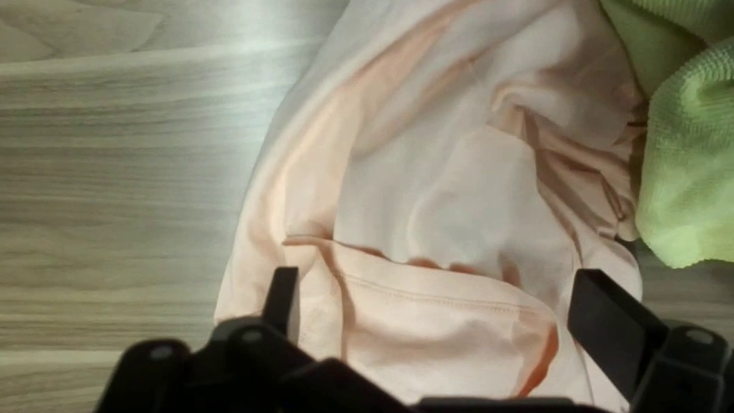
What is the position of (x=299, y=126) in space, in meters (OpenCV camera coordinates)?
(-0.032, -0.037, 0.237)

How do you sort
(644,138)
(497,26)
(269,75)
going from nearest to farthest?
(497,26), (644,138), (269,75)

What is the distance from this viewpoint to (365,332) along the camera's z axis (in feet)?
0.791

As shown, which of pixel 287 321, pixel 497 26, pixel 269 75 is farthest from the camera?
pixel 269 75

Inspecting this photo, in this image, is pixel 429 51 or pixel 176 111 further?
pixel 176 111

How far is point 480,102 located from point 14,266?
0.282 m

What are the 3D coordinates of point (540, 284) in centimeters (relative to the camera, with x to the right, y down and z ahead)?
(7.9, 3.6, 23.5)

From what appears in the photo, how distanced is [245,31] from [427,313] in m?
0.168

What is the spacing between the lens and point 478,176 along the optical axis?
22.1 cm

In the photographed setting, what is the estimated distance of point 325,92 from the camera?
0.233m

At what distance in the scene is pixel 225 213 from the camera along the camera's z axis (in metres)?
0.282

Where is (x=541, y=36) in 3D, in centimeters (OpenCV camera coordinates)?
(6.8, -6.6, 20.3)

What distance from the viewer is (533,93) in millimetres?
207

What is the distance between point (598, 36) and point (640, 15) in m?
0.017

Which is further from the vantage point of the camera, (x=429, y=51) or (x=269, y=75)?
(x=269, y=75)

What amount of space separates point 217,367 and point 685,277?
0.864ft

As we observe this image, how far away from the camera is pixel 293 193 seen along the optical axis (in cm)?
24.9

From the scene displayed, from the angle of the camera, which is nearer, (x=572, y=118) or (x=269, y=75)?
(x=572, y=118)

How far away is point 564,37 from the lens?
0.206 m

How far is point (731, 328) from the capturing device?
0.287 meters

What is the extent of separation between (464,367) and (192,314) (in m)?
0.162

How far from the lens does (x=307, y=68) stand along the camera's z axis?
0.262 metres

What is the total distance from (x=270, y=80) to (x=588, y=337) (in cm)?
19.2
